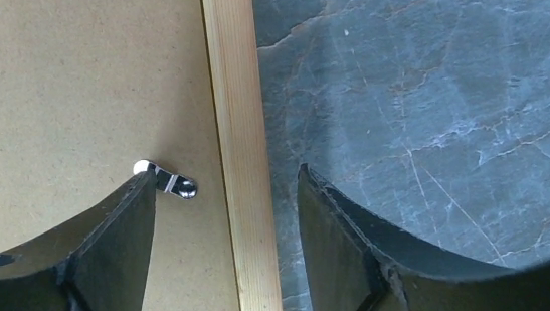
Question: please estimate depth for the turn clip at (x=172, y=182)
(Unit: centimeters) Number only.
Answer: 16.0

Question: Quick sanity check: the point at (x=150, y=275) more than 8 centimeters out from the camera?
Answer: yep

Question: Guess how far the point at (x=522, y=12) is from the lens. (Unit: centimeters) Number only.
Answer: 16.1

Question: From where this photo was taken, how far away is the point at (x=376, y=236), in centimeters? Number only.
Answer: 9.1

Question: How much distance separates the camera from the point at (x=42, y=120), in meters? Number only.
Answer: 0.149

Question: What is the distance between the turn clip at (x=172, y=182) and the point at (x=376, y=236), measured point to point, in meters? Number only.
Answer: 0.091

